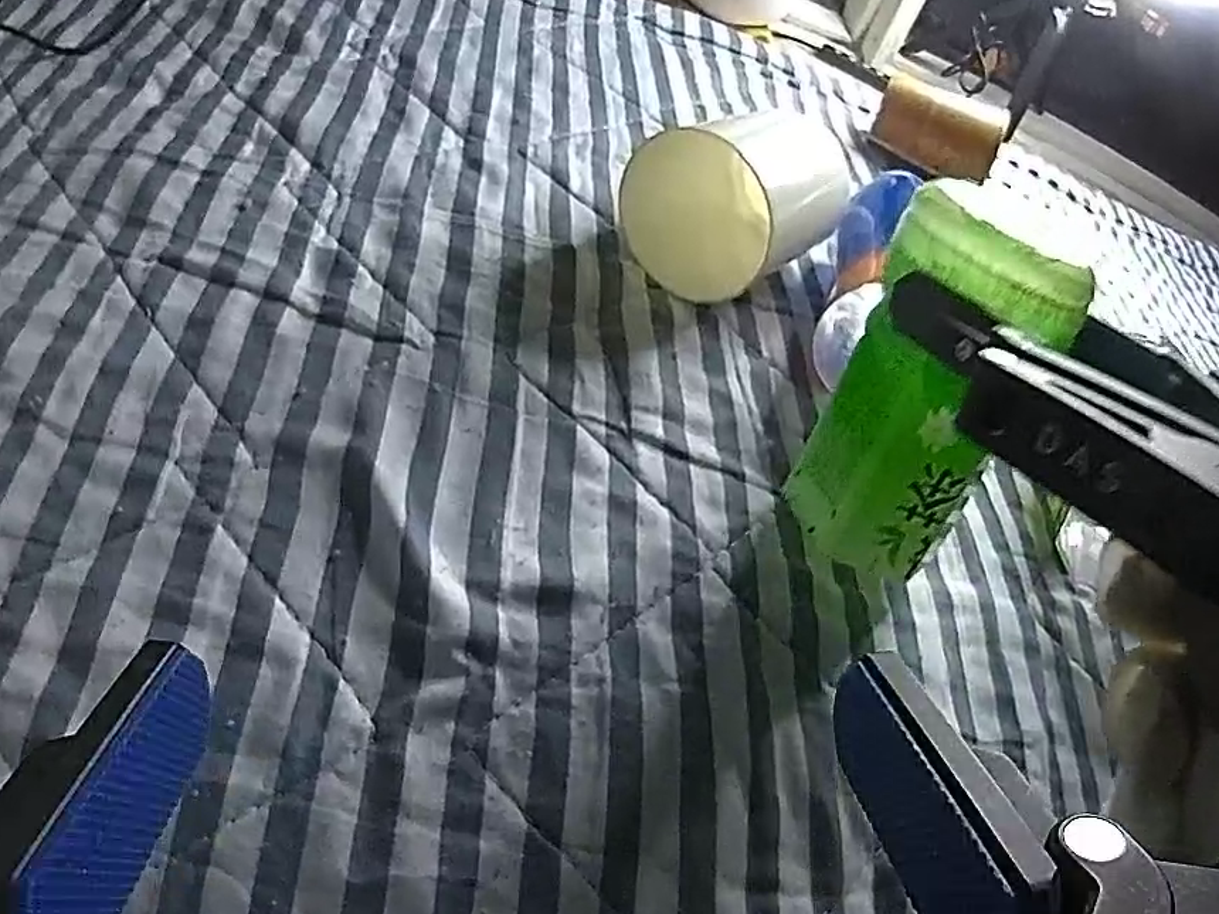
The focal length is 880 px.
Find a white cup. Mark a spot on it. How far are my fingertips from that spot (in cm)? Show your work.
Where the fingertips would meet: at (520, 633), depth ≈ 13.1 cm
White cup: at (734, 197), depth ≈ 32.4 cm
Ahead = object depth - fingertip depth = 32.4 - 13.1 = 19.3 cm
Right of the fingertips ≈ 8.2 cm
Down from the fingertips ≈ -11.5 cm
Distance = sqrt(ahead^2 + right^2 + down^2) = sqrt(19.3^2 + 8.2^2 + (-11.5)^2) = 23.9 cm
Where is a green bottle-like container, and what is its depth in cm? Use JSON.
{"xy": [885, 472], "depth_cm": 23.7}
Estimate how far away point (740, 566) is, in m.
0.273
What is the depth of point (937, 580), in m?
0.294
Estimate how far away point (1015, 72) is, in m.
0.635
